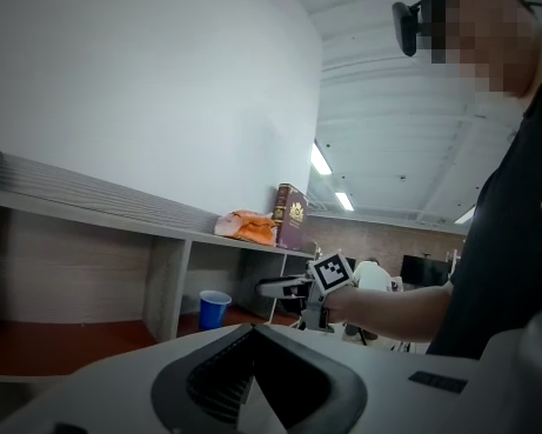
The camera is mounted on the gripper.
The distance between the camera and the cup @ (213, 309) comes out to 33 centimeters.
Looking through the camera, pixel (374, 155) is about 261 centimeters away.
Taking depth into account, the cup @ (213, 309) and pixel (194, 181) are 29 centimeters apart.
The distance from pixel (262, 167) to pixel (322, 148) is 258 centimeters.
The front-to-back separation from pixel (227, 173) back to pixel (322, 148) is 236 centimeters.
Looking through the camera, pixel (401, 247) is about 416 centimeters away.
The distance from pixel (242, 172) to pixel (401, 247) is 516 centimeters.
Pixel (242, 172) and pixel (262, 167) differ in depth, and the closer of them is pixel (242, 172).
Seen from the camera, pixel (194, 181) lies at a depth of 38 centimeters.
